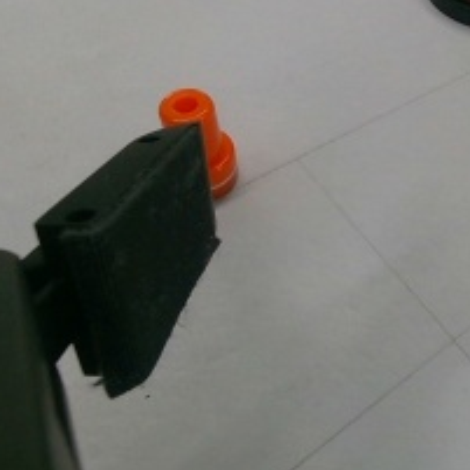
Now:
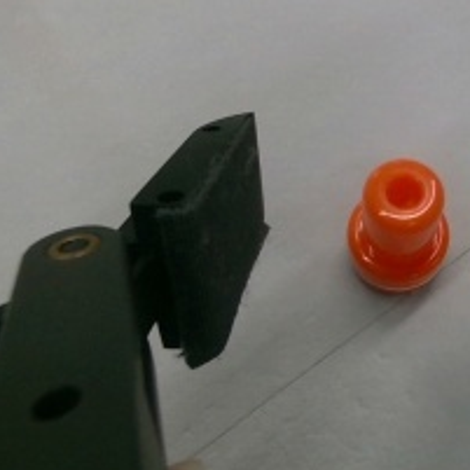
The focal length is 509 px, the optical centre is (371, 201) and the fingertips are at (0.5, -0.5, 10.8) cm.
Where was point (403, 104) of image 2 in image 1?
[230, 88]
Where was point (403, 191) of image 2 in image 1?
[188, 107]
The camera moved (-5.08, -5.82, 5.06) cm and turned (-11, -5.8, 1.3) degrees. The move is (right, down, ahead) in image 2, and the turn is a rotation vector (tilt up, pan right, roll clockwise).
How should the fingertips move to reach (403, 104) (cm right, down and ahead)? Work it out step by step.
In image 1: (230, 88)
Lens distortion: small
Corrected for the turn = (230, 88) rotated by (11, 5.8, -1.3) degrees = (274, -14)
Parallax in x = 274 - 403 = -129 px
Pixels from centre = 274 - 371 = -97 px
Depth = (focal length * move right - pixels from centre * move ahead) / parallax = (509 * (-5.08) - (-97) * 5.06) / (-129) = (-2585.72 - (-490.82)) / (-129) = -2094.9 / (-129) = 16.2 cm
Right of the camera = (x - centre x) * depth / focal length = (403 - 371) * 16.2 / 509 = 1.0 cm
Down from the camera = (y - centre y) * depth / focal length = (104 - 201) * 16.2 / 509 = -3.1 cm
Offset = (right, down, depth) - fingertips = (1.0, -3.1, 16.2) - (0.5, -0.5, 10.8) = (0.5, -2.6, 5.4) cm
Between the fingers? no
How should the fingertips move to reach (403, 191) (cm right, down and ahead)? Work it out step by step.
In image 1: (188, 107)
Lens distortion: small
Corrected for the turn = (188, 107) rotated by (11, 5.8, -1.3) degrees = (233, 9)
Parallax in y = 9 - 191 = -182 px
Pixels from centre = 9 - 201 = -192 px
Depth = (focal length * move down - pixels from centre * move ahead) / parallax = (509 * (-5.82) - (-192) * 5.06) / (-182) = (-2962.38 - (-971.52)) / (-182) = -1990.86 / (-182) = 10.9 cm
Right of the camera = (x - centre x) * depth / focal length = (403 - 371) * 10.9 / 509 = 0.7 cm
Down from the camera = (y - centre y) * depth / focal length = (191 - 201) * 10.9 / 509 = -0.2 cm
Offset = (right, down, depth) - fingertips = (0.7, -0.2, 10.9) - (0.5, -0.5, 10.8) = (0.2, 0.3, 0.1) cm
Between the fingers? yes
